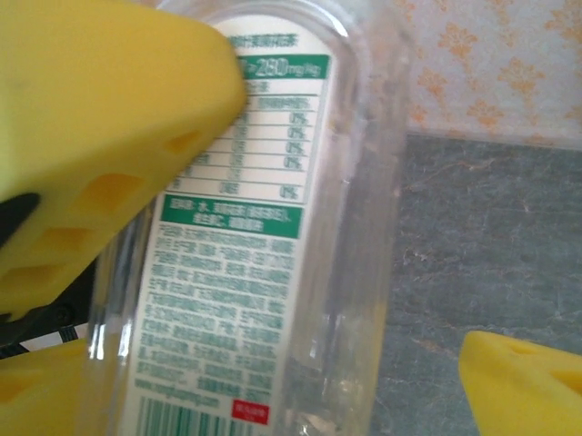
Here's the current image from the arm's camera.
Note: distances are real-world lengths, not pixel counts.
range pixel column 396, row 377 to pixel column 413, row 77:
461 millimetres
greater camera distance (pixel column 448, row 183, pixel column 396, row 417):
pixel column 448, row 183
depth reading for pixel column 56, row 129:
45 millimetres
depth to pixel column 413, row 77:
588 millimetres
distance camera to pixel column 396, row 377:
401 millimetres
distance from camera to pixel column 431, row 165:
589 millimetres
